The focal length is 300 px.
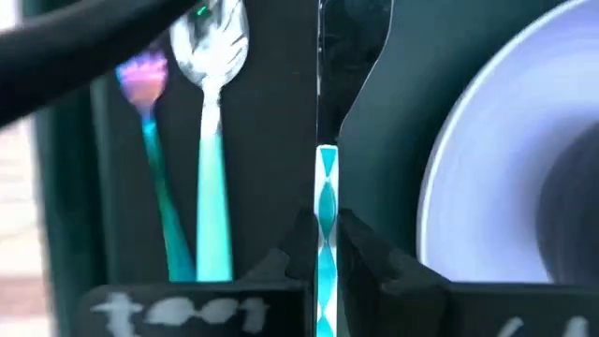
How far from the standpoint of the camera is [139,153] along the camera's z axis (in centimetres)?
17.6

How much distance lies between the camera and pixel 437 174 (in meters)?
0.17

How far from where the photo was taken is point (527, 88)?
18.4 centimetres

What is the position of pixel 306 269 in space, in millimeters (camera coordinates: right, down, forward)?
(1, 21, 65)

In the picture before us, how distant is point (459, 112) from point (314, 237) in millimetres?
119

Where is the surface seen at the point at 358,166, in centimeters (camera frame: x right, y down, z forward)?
(3.6, -0.3, 19.3)

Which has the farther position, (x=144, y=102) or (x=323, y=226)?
(x=144, y=102)

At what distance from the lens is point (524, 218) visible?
0.652ft

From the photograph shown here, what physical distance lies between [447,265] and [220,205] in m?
0.14

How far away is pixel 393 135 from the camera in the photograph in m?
0.19

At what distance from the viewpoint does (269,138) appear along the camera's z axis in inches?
7.04

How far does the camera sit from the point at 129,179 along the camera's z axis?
0.582 feet

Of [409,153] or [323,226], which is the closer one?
[323,226]

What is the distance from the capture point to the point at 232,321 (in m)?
0.04

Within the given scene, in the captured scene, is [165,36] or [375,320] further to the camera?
[165,36]

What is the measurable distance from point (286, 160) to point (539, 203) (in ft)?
0.55

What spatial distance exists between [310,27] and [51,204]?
0.18 metres
